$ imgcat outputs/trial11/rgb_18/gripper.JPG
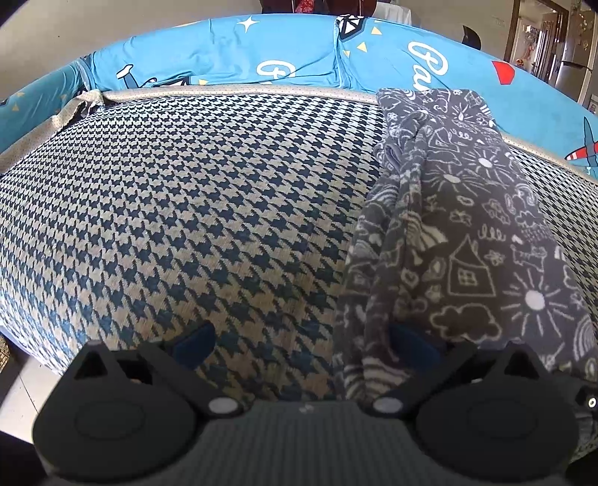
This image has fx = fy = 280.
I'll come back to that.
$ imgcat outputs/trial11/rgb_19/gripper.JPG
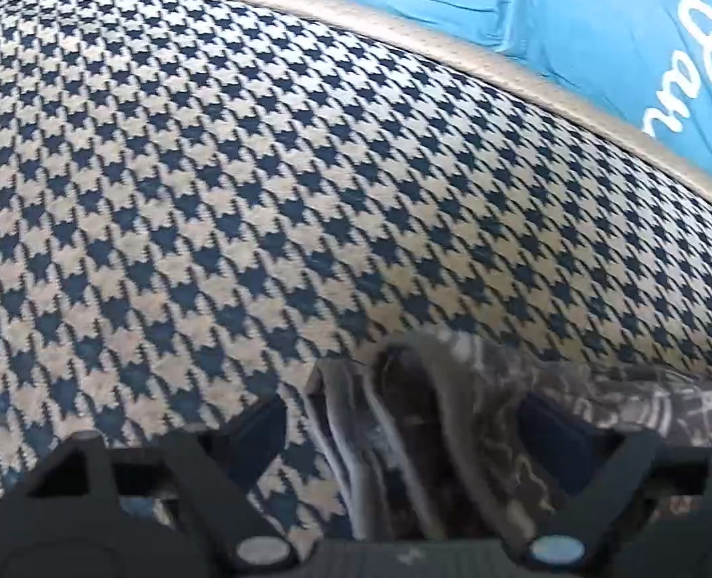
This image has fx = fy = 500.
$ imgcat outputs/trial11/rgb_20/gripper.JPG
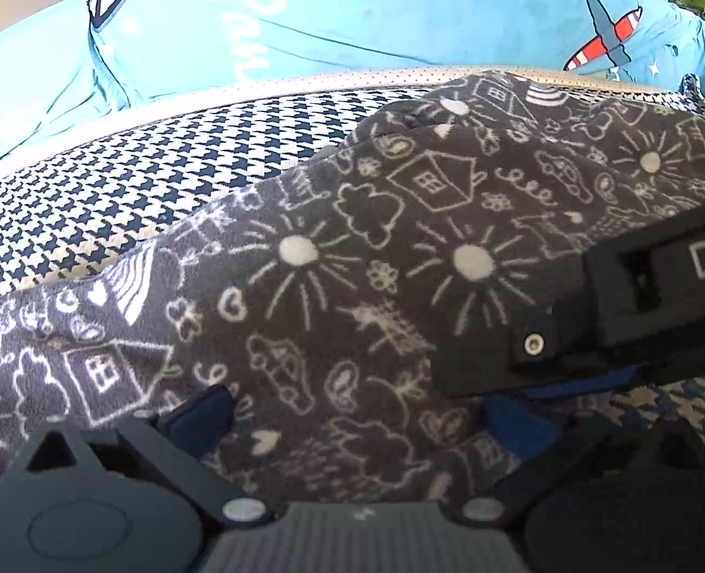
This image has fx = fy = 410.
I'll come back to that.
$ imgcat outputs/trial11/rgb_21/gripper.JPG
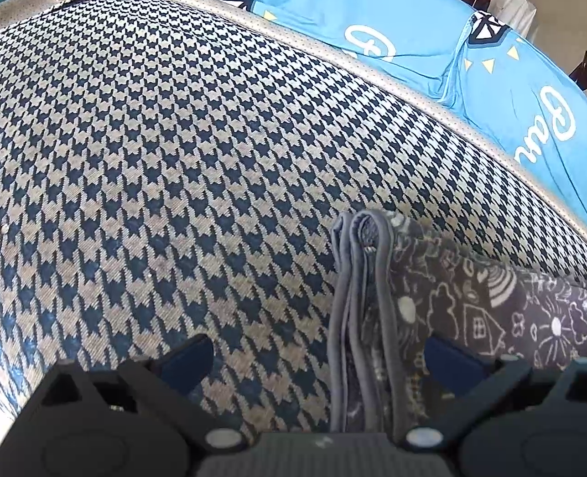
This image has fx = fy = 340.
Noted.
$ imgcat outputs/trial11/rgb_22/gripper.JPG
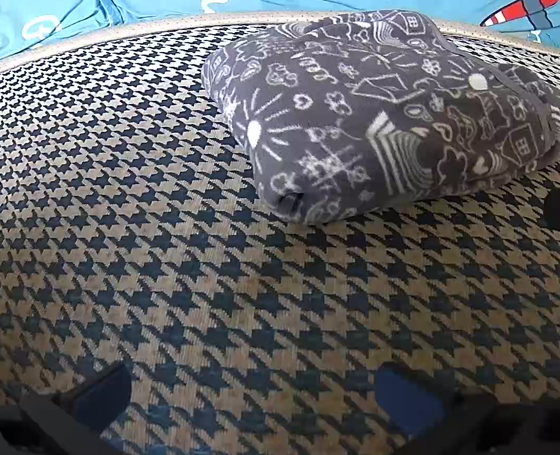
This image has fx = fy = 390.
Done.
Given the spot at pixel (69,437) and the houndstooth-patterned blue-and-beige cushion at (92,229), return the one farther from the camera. The houndstooth-patterned blue-and-beige cushion at (92,229)
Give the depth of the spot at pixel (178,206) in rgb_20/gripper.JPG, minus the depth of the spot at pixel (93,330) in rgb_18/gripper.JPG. 93 millimeters
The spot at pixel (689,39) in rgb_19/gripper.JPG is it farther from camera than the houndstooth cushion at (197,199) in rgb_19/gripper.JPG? Yes
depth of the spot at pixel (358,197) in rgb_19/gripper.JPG About 261 millimeters
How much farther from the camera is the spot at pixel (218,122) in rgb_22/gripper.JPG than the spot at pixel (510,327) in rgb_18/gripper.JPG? 206 millimeters
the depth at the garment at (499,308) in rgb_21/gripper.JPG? About 227 millimeters
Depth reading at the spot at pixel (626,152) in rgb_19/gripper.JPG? About 356 millimeters
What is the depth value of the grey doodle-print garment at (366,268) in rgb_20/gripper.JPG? About 172 millimeters
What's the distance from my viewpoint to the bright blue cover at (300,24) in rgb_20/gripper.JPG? About 360 millimeters
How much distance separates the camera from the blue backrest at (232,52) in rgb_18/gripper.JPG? About 442 millimeters
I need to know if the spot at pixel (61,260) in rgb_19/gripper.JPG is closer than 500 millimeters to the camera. Yes
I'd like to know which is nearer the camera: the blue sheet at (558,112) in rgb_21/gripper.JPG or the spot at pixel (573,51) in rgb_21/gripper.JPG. The blue sheet at (558,112) in rgb_21/gripper.JPG
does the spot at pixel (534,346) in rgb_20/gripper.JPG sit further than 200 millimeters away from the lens No
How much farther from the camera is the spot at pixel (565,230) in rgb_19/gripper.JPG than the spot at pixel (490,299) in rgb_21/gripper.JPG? 53 millimeters
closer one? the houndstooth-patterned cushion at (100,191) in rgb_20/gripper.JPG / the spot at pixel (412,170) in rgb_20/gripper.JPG The spot at pixel (412,170) in rgb_20/gripper.JPG
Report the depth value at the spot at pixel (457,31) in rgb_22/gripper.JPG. About 467 millimeters
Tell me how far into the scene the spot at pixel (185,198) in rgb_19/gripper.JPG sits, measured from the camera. About 240 millimeters
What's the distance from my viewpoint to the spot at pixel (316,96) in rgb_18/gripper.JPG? About 451 millimeters
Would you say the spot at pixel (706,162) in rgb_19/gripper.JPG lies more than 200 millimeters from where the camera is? Yes
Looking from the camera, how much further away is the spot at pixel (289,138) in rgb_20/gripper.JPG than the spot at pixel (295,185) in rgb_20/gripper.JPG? About 109 millimeters
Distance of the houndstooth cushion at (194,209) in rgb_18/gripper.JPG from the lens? About 242 millimeters
